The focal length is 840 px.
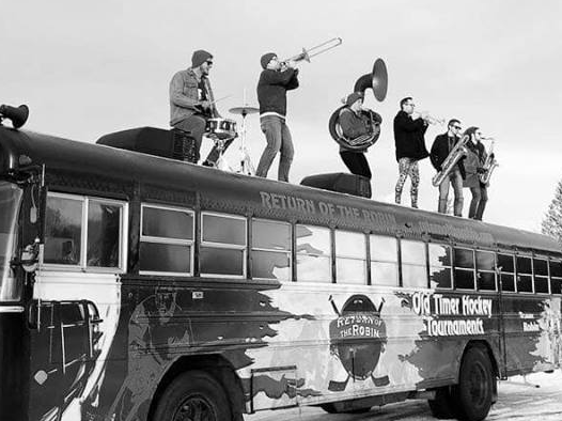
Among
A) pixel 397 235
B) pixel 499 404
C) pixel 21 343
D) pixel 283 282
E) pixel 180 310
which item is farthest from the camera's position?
pixel 499 404

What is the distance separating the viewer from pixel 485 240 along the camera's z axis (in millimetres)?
13166

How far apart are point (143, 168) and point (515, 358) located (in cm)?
826

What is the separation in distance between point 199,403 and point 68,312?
1.76 metres

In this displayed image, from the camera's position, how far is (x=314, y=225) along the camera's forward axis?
375 inches

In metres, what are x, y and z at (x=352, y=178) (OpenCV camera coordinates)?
(0.92, -0.41, 10.87)

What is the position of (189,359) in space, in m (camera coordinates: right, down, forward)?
(-0.83, 1.36, 7.75)

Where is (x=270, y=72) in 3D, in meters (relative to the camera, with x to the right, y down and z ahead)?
(-0.14, -1.94, 11.69)

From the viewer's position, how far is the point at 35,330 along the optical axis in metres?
6.23

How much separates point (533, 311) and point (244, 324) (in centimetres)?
757

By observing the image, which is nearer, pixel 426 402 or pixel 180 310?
pixel 180 310

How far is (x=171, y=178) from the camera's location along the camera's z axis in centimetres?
770

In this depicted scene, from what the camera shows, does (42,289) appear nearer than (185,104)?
Yes

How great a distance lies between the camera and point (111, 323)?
6.89 metres

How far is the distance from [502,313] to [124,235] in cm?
790

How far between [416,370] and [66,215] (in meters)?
5.80

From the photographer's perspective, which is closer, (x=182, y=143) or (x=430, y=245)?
(x=182, y=143)

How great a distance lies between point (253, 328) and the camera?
27.6ft

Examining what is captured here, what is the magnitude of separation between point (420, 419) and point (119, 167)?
278 inches

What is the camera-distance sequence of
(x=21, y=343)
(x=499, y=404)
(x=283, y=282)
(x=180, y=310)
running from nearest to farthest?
1. (x=21, y=343)
2. (x=180, y=310)
3. (x=283, y=282)
4. (x=499, y=404)

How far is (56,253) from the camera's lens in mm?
6540

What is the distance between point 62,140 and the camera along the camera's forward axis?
22.9 ft

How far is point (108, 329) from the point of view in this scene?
22.5ft
